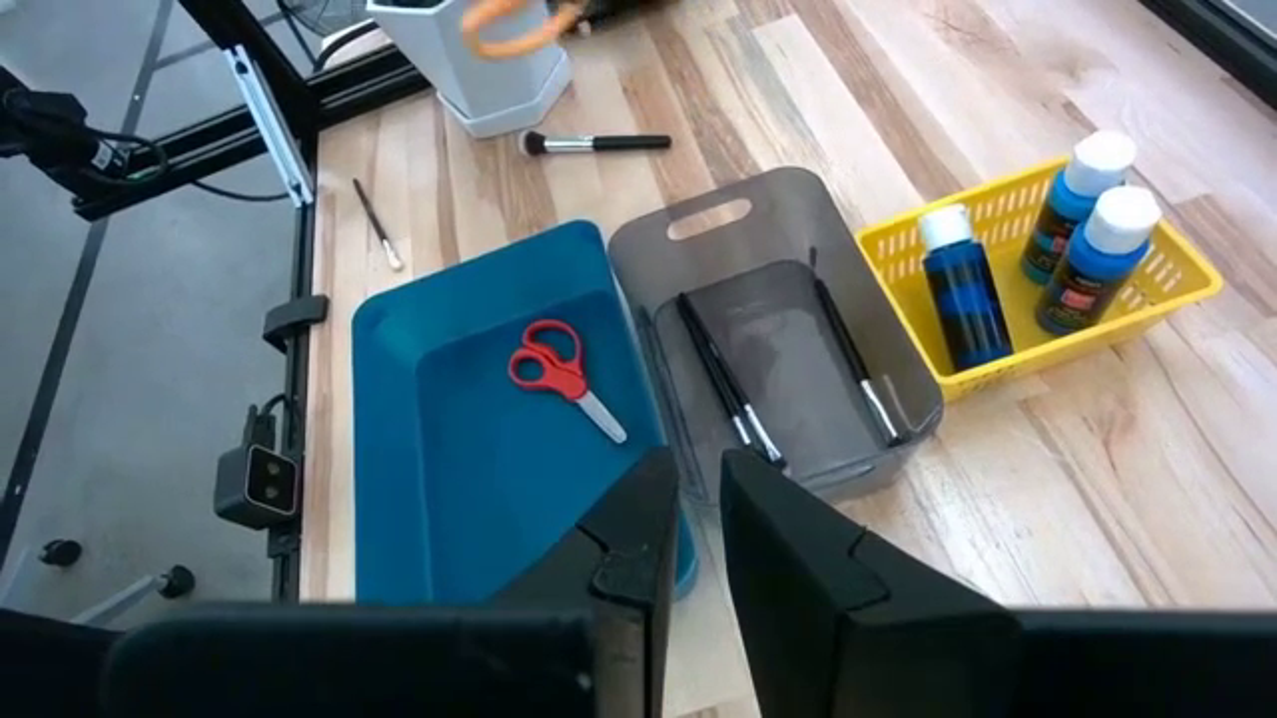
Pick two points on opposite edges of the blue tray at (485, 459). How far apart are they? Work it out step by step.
True size ≈ 19.8 cm
Edge pixels: (355, 466), (644, 374)
Size in pixels = √((644 - 355)² + (466 - 374)²) = 303 px
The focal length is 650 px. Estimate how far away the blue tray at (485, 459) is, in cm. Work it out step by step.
Depth = focal length · true size / size in pixels = 650 · 19.8 / 303 = 42.5 cm
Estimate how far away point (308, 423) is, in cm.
50.3
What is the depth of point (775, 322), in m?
0.446
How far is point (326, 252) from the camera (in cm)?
59.7
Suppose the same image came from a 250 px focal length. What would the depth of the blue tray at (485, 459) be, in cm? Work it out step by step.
Depth = focal length · true size / size in pixels = 250 · 19.8 / 303 = 16.3 cm
